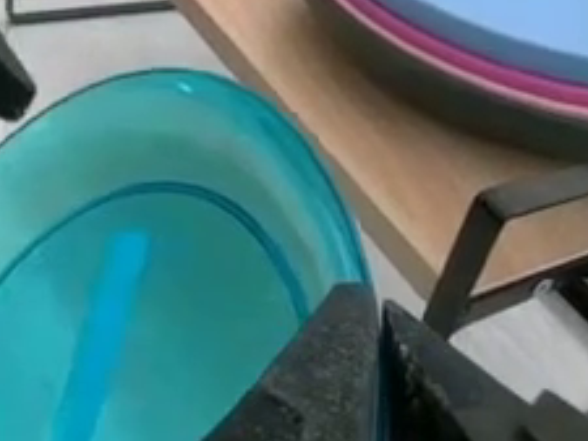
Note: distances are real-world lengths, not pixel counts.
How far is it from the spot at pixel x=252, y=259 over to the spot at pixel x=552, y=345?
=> 33.4 cm
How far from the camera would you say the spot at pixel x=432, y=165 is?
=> 26.1 cm
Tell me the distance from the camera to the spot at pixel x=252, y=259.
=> 12.8 cm
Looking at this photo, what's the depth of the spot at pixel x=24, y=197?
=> 15.0 cm
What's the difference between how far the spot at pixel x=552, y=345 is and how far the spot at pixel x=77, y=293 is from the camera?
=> 28.6 cm
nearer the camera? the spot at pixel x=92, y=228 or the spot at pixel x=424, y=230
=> the spot at pixel x=92, y=228
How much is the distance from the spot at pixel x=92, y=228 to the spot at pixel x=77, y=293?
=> 1.1 cm
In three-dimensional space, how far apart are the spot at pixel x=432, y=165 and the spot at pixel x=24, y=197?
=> 14.4 cm
